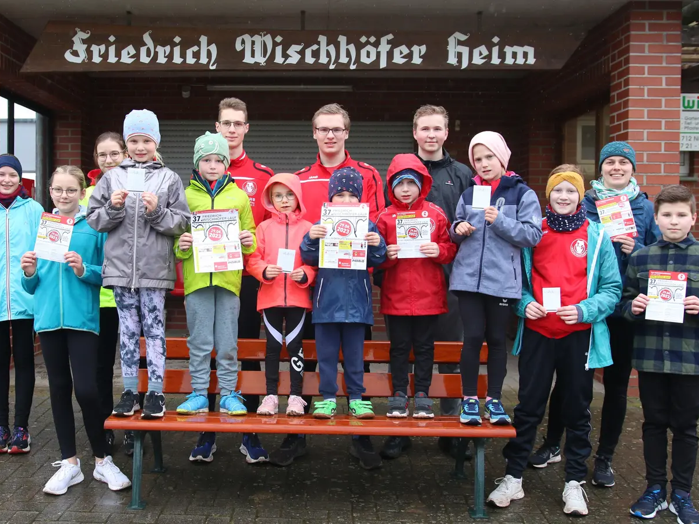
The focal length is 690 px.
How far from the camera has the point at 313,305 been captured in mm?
4302

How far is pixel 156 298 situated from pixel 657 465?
123 inches

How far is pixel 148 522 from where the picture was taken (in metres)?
3.80

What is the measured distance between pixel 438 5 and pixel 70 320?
474 cm

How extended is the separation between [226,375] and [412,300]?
1.27m

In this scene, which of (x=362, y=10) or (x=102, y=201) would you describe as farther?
(x=362, y=10)

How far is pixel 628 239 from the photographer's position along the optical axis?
4.34 m

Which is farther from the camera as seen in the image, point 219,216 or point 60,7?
point 60,7

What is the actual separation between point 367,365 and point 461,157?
4.89 m

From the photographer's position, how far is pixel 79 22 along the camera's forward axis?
636 centimetres

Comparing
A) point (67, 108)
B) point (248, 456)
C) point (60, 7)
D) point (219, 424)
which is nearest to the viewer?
point (219, 424)

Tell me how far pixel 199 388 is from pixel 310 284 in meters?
0.96

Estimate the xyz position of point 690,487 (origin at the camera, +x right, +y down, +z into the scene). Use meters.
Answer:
(1.92, 1.27, 3.93)

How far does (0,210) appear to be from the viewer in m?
4.72

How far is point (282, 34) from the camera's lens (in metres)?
6.35

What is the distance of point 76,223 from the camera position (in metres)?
4.26

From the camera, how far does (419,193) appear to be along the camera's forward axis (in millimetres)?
4355

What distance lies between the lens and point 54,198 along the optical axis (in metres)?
4.31

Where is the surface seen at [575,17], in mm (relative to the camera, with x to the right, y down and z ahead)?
(2275, -2464, 7000)

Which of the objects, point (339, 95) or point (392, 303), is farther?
point (339, 95)

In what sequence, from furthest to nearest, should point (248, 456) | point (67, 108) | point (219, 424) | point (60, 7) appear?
1. point (67, 108)
2. point (60, 7)
3. point (248, 456)
4. point (219, 424)

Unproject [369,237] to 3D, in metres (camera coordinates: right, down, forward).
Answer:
(0.11, -0.14, 4.07)

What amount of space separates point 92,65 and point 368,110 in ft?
12.7
